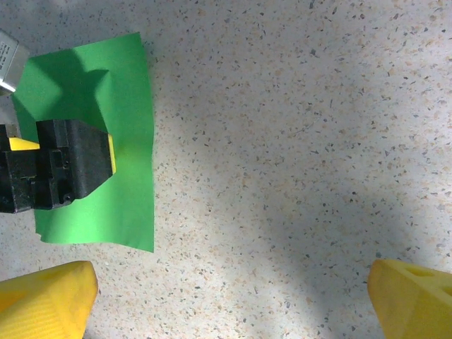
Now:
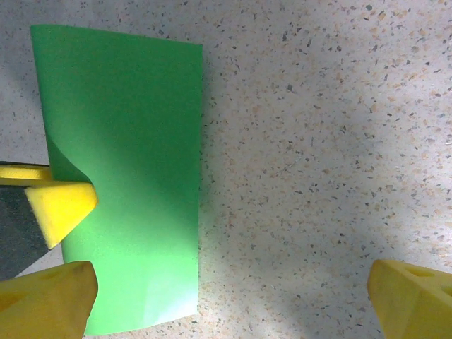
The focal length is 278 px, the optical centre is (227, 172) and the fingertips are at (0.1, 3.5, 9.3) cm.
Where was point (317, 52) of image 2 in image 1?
[341, 19]
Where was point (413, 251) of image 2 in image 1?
[421, 207]
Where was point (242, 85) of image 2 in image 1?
[267, 49]
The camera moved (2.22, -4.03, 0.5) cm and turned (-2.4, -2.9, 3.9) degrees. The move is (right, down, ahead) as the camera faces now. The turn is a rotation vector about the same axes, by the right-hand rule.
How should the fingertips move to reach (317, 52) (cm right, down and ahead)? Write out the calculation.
In image 1: (341, 19)
Lens distortion: small
With the camera's turn undone = (341, 19) rotated by (2.4, 2.9, -3.9) degrees = (349, -8)
Disparity in y = -8 - 52 = -60 px
Pixels from centre = -8 - 172 = -180 px
Depth = (focal length × move down - pixels from centre × move ahead) / disparity = (278 × (-4.03) - (-180) × 0.5) / (-60) = (-1120.34 - (-90)) / (-60) = -1030.34 / (-60) = 17.2 cm
Right of the camera ≈ 5.7 cm
Down from the camera ≈ -7.5 cm
From the fingertips = (right, down, depth) - fingertips = (5.7, -7.5, 17.2) - (0.1, 3.5, 9.3) = (5.6, -11.0, 7.9) cm
Between the fingers? no
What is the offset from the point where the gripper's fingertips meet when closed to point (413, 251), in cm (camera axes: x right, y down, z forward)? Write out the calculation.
In image 1: (421, 207)
Lens distortion: small
With the camera's turn undone = (421, 207) rotated by (2.4, 2.9, -3.9) degrees = (444, 182)
Disparity in y = 182 - 251 = -69 px
Pixels from centre = 182 - 172 = 10 px
Depth = (focal length × move down - pixels from centre × move ahead) / disparity = (278 × (-4.03) - 10 × 0.5) / (-69) = (-1120.34 - 5) / (-69) = -1125.34 / (-69) = 16.3 cm
Right of the camera ≈ 11.1 cm
Down from the camera ≈ 4.7 cm
From the fingertips = (right, down, depth) - fingertips = (11.1, 4.7, 16.3) - (0.1, 3.5, 9.3) = (11.0, 1.2, 7.0) cm
Between the fingers? no
